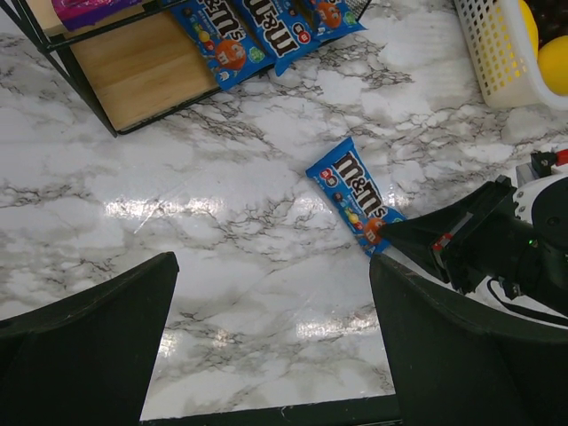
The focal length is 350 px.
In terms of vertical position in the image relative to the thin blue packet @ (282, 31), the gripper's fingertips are further down.
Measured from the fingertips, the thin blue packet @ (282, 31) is 30.6 centimetres away.
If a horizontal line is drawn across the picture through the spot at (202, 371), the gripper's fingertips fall above it.
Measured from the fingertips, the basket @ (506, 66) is 39.8 centimetres away.
